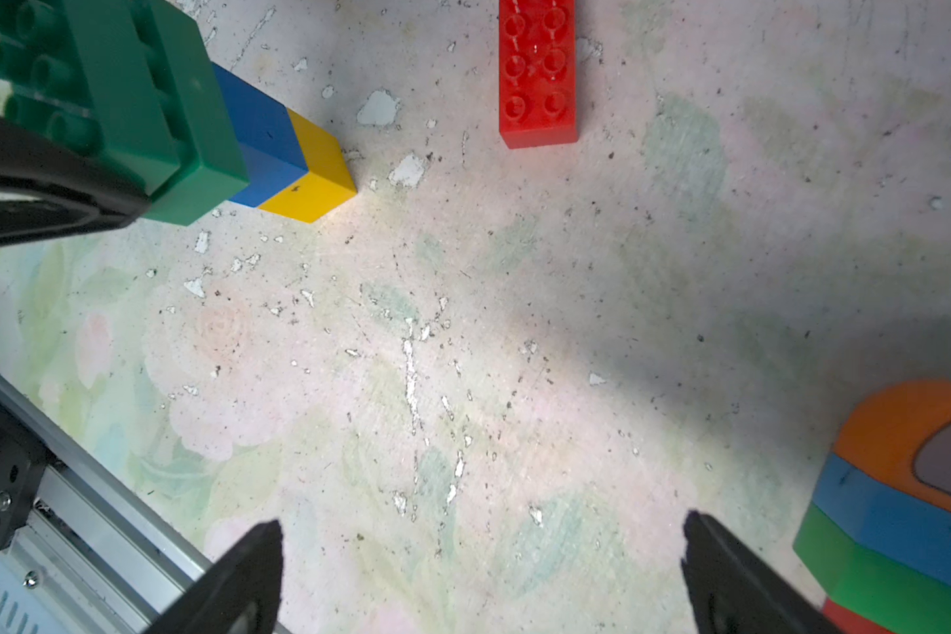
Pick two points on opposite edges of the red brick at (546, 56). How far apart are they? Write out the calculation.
Physical span ≈ 3.2 cm
Endpoints: (498, 57), (576, 56)
Apparent span = sqrt((576 - 498)^2 + (57 - 56)^2) = 78 px
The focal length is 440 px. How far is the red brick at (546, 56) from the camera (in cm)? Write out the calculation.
Depth = focal length * physical span / apparent span = 440 * 3.2 / 78 = 18.1 cm
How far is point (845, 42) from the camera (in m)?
0.17
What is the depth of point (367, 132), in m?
0.23
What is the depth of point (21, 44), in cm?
11.5
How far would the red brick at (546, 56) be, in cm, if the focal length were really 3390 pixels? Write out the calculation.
Depth = focal length * physical span / apparent span = 3390 * 3.2 / 78 = 139.1 cm
